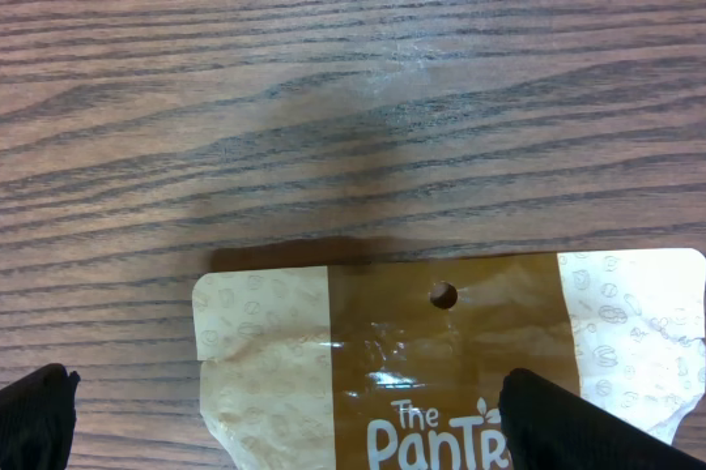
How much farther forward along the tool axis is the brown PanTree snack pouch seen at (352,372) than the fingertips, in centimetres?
2.2 centimetres

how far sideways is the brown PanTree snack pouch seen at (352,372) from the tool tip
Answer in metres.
Right 0.015 metres

